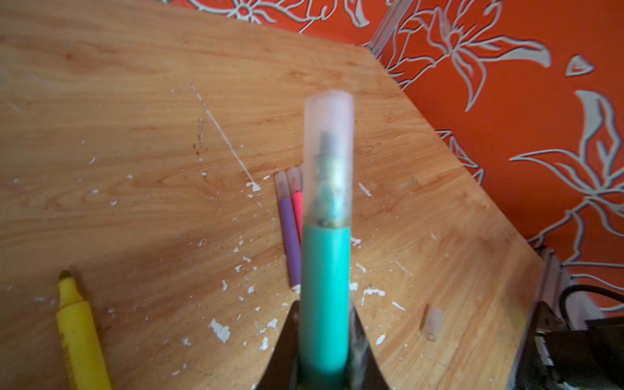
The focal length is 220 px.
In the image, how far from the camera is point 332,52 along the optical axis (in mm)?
567

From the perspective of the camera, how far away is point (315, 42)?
551 mm

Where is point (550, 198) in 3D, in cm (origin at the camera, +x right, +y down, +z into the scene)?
(55.4, 2.5, 52.0)

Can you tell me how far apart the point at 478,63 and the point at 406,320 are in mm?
623

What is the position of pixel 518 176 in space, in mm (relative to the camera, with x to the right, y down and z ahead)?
(509, -26, 555)

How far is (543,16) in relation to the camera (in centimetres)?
46.5

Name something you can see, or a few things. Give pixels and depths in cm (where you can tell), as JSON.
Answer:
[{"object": "loose cap", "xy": [433, 322], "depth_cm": 26.7}, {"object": "yellow pen", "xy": [79, 334], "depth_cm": 14.0}, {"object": "clear cap", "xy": [329, 135]}, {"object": "green pen", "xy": [324, 287], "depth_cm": 6.0}]

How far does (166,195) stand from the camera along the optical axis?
0.218 metres

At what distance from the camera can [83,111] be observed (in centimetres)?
22.4

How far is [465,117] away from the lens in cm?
61.1

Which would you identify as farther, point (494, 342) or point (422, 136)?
point (422, 136)

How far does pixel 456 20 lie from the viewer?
57.9cm

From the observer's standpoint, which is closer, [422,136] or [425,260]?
[425,260]

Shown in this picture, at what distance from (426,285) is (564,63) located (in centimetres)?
54.4

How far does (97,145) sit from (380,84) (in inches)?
23.17

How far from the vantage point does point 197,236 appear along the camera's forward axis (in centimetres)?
21.1

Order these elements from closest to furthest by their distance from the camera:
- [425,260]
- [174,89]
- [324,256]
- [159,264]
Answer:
[324,256], [159,264], [174,89], [425,260]

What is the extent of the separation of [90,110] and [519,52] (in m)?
0.785
